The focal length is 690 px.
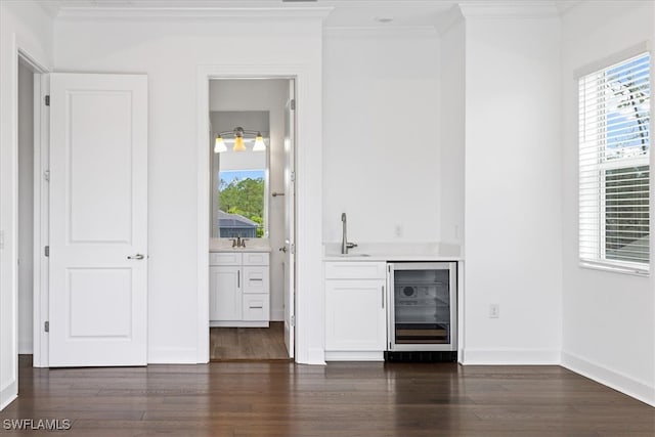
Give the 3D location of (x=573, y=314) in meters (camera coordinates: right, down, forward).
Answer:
(1.87, 0.73, 5.23)

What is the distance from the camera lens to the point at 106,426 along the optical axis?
376 cm

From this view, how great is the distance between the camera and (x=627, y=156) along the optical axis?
15.1 ft

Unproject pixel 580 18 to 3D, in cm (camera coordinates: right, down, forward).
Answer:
(188, -148, 510)

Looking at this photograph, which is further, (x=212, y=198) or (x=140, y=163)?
(x=212, y=198)

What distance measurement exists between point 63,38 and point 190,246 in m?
1.90

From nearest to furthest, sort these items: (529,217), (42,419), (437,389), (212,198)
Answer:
(42,419)
(437,389)
(529,217)
(212,198)

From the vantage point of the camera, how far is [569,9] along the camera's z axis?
5.23m

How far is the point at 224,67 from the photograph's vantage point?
545 cm

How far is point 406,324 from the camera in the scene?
18.1 ft

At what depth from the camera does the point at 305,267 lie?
216 inches

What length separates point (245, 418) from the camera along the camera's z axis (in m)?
3.92

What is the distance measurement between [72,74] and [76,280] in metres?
1.58

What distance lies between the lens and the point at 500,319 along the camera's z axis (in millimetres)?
5406

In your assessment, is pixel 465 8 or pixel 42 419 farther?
pixel 465 8

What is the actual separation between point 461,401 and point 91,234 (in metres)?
2.99

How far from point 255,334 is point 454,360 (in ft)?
7.25

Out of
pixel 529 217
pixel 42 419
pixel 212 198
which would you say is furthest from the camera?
pixel 212 198

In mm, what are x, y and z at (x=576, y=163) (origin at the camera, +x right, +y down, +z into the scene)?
(1880, -417, 5184)

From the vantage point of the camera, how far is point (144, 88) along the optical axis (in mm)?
5285

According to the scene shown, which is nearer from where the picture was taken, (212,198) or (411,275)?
(411,275)

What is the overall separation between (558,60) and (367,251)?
222cm

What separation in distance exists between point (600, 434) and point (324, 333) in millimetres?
2376
